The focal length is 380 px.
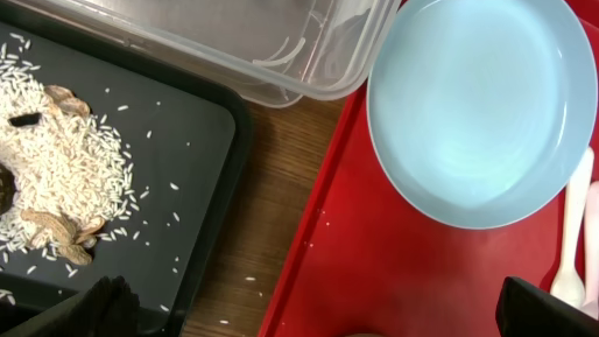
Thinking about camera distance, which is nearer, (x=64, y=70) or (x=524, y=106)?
(x=64, y=70)

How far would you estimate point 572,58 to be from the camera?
10.73 inches

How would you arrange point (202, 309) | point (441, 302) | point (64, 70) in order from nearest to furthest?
1. point (64, 70)
2. point (202, 309)
3. point (441, 302)

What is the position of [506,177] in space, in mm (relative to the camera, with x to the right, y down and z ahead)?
(164, 7, 291)

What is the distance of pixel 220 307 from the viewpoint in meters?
0.273

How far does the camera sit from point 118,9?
236mm

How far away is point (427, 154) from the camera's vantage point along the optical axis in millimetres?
278

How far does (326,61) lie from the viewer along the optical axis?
0.249 meters

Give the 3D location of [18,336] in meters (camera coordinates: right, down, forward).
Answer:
(-0.048, 0.029, 0.067)

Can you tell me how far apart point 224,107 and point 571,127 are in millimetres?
265

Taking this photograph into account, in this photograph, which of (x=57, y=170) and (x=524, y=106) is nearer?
(x=57, y=170)

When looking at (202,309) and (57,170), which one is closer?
(57,170)

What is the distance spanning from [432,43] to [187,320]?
253 millimetres

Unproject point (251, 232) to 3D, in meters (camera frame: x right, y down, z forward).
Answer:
(-0.034, 0.045, 0.270)

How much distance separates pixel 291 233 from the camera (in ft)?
0.901

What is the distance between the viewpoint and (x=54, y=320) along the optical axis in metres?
0.072

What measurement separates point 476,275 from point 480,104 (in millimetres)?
138

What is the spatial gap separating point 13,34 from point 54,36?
0.074 ft

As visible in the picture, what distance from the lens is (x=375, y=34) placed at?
0.531ft

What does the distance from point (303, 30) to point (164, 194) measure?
0.468 ft

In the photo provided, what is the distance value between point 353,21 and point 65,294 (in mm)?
247

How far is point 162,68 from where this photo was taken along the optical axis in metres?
0.239

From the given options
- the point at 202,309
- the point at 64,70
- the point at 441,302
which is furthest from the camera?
the point at 441,302
